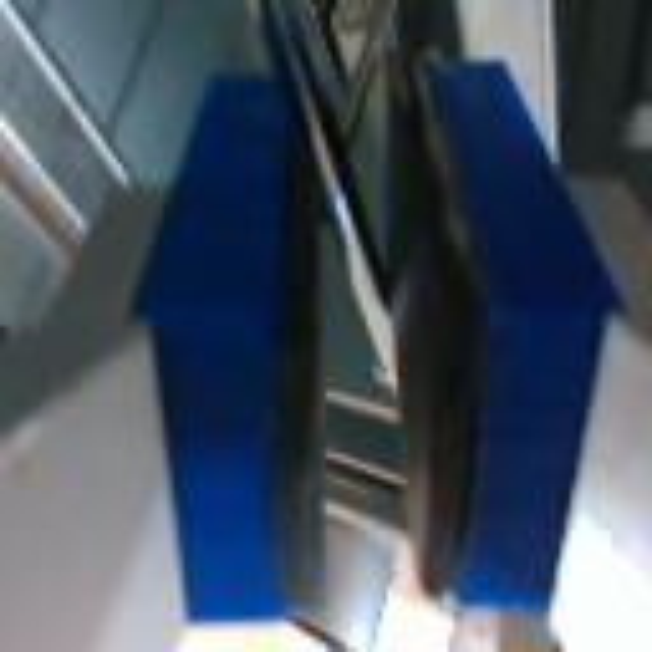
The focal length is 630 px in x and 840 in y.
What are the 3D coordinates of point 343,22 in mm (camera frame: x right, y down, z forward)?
(5, -73, 205)

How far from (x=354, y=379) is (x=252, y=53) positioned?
74 mm

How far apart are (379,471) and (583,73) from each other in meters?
0.086

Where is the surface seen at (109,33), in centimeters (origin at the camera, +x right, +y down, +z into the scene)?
(-4.6, -4.6, 13.3)

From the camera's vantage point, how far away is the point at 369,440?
16.1 centimetres

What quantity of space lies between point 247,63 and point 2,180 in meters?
0.079

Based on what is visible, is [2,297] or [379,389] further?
[379,389]

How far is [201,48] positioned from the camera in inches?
6.15

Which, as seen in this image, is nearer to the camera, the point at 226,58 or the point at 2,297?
the point at 2,297

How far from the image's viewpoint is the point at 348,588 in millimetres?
180

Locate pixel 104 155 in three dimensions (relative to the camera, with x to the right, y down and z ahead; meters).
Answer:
(-0.044, -0.025, 0.127)

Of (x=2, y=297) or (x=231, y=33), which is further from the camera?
(x=231, y=33)

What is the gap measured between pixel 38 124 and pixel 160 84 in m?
0.038

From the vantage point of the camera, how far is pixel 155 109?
146 mm

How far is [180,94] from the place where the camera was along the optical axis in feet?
0.497

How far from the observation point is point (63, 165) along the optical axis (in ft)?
0.392

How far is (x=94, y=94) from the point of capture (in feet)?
0.434

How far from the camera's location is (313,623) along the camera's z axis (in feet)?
0.589

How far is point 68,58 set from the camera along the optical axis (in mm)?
126
